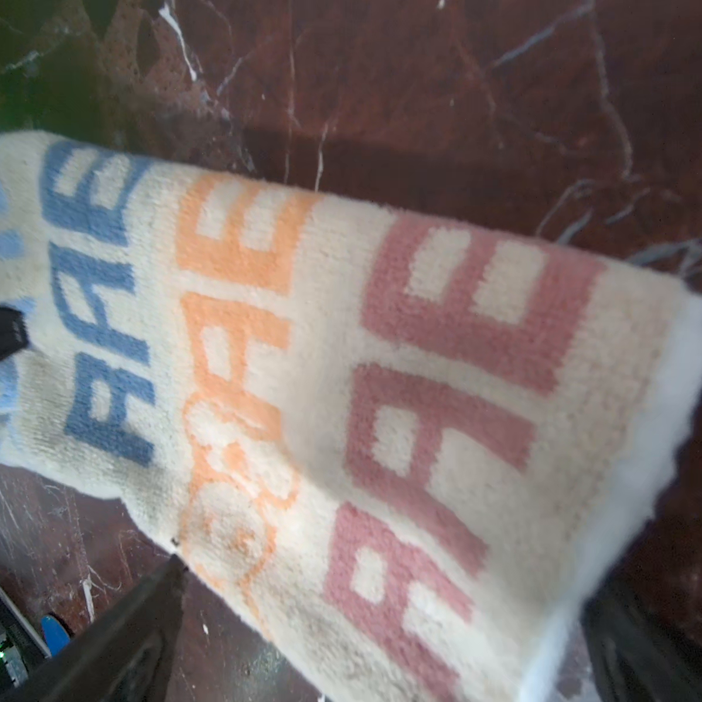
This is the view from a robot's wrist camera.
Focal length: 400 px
The axial distance from the jaws to the towel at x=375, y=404 is 1.7 cm.
Lining up the fingers on the towel means moving them 0.1 cm to the right and 3.5 cm up.
